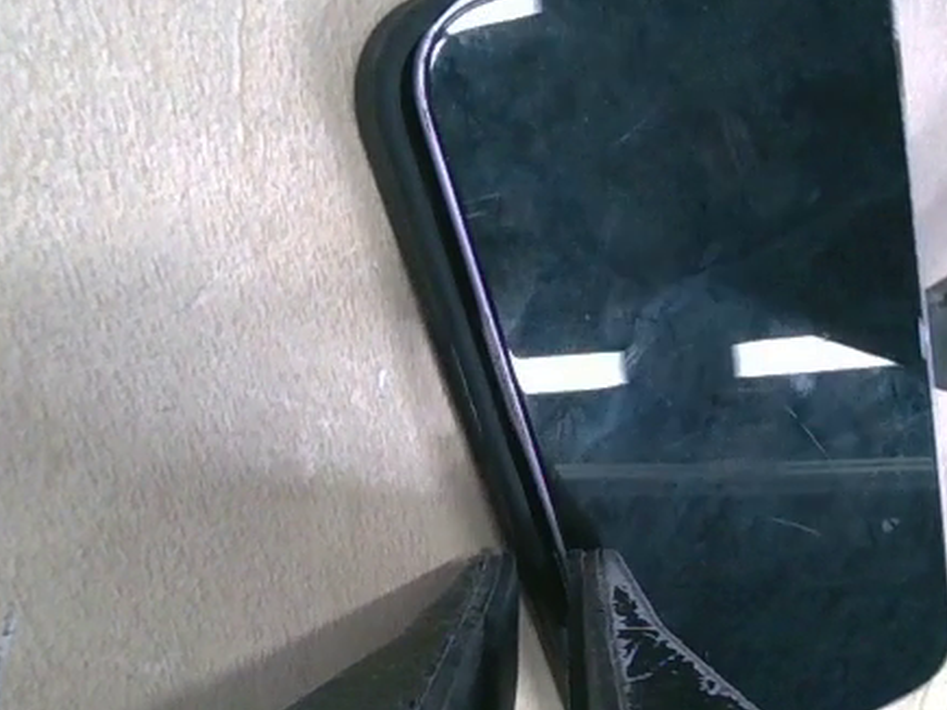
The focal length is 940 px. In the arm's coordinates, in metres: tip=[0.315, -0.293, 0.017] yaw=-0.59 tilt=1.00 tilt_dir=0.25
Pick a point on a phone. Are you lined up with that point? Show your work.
Phone: pixel (682, 275)
Going straight down, the gripper lands at: (546, 572)
Error right in the image ≈ 0.011 m
Error up in the image ≈ 0.047 m
Image right, in the arm's axes = (cos(yaw), sin(yaw)) = (cos(-0.59), sin(-0.59)) = (0.831, -0.556)
Image up, in the arm's axes = (-sin(yaw), cos(yaw)) = (0.556, 0.831)
Move = error right × image right + error up × image up = 0.011 × (0.831, -0.556) + 0.047 × (0.556, 0.831) = (0.035, 0.033) m
New position = tip + move = (0.315, -0.293) + (0.035, 0.033) = (0.350, -0.260) m
Distance to move = √(0.035² + 0.033²) = 0.048 m
Lined up (within 0.02 m)? 0.048 ≥ 0.02, so no
